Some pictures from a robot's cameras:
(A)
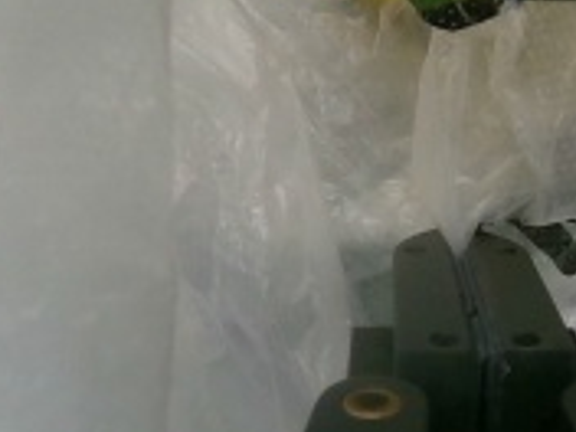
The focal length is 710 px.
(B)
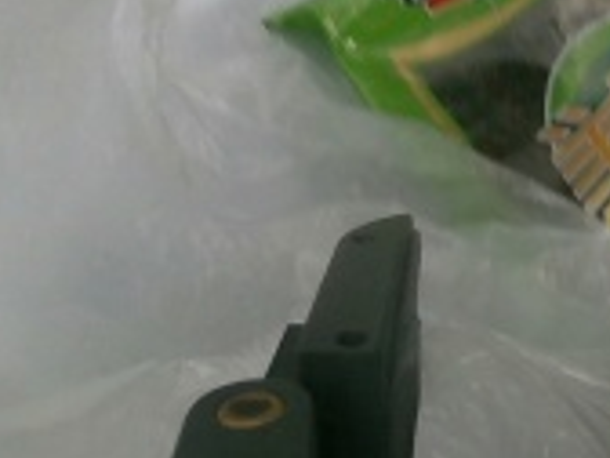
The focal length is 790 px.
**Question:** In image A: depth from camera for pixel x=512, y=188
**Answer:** 0.117 meters

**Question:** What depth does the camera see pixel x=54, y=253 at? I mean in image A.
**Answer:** 0.159 meters

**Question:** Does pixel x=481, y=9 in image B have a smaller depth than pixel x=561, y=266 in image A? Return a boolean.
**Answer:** false

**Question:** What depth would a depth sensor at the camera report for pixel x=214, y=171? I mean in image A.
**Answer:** 0.148 meters

